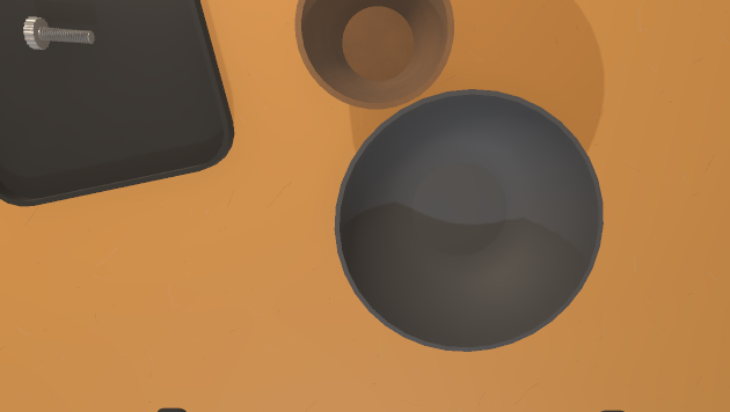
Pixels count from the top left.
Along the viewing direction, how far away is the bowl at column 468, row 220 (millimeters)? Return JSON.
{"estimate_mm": 403}
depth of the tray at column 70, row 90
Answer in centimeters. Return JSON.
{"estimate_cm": 40}
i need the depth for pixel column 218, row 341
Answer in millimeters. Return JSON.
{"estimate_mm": 433}
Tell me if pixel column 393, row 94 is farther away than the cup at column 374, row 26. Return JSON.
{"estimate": false}
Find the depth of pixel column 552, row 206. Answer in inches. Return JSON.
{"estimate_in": 15}
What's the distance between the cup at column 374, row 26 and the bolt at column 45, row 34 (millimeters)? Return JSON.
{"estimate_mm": 202}
